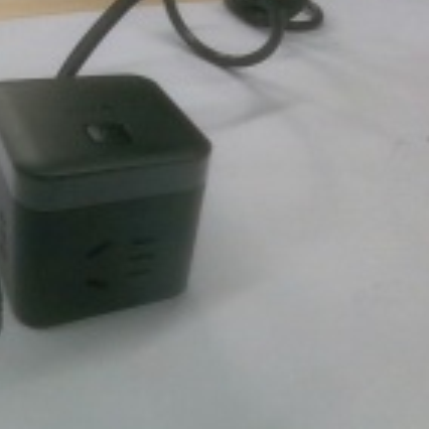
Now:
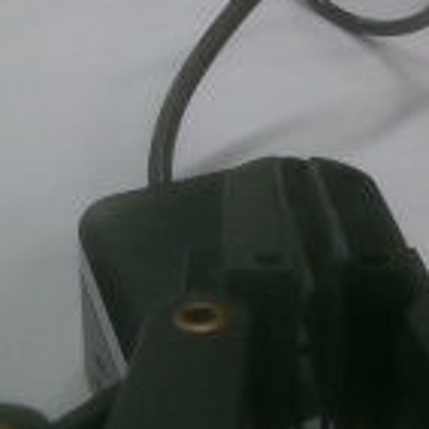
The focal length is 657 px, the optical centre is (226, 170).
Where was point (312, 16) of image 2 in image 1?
[193, 58]
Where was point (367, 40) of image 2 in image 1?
[233, 72]
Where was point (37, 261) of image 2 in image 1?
out of view
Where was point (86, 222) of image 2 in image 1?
out of view
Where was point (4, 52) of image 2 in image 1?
out of view
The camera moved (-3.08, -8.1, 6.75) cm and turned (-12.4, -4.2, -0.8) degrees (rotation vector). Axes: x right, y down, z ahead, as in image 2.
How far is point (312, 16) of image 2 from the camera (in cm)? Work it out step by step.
In image 1: (193, 58)
Lens distortion: small
Without the rotation = (193, 58) rotated by (12.4, 4.2, 0.8) degrees = (244, -96)
Shift in y = -96 − 16 = -112 px
Pixels from centre = -96 − 170 = -266 px
Depth = (focal length × move down − pixels from centre × move ahead) ÷ shift = (657 × (-8.1) − (-266) × 6.75) ÷ (-112) = (-5321.7 − (-1795.5)) ÷ (-112) = -3526.2 ÷ (-112) = 31.5 cm
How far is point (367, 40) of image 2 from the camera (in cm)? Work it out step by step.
In image 1: (233, 72)
Lens distortion: small
Without the rotation = (233, 72) rotated by (12.4, 4.2, 0.8) degrees = (286, -81)
Shift in y = -81 − 40 = -121 px
Pixels from centre = -81 − 170 = -251 px
Depth = (focal length × move down − pixels from centre × move ahead) ÷ shift = (657 × (-8.1) − (-251) × 6.75) ÷ (-121) = (-5321.7 − (-1694.25)) ÷ (-121) = -3627.45 ÷ (-121) = 30.0 cm
